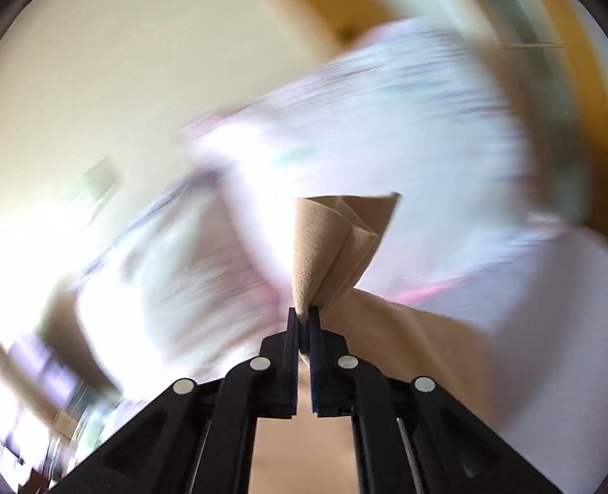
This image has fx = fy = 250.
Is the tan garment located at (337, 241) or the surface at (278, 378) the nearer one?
surface at (278, 378)
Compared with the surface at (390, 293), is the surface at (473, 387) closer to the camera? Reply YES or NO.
YES.
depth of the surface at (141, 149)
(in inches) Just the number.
15.0
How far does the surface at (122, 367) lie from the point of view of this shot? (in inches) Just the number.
15.9
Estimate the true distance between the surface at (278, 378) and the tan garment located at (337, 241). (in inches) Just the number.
2.6
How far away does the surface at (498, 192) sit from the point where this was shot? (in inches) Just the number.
8.3
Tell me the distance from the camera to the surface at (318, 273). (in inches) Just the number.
4.5
